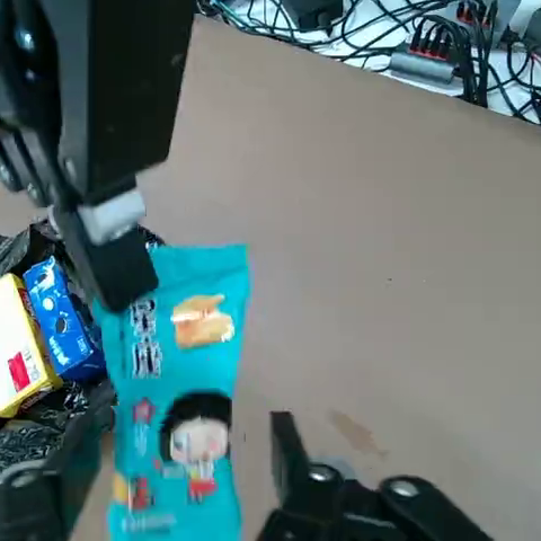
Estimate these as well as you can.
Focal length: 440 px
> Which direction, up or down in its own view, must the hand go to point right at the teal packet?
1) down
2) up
2)
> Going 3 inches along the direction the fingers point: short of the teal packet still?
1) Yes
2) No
2)
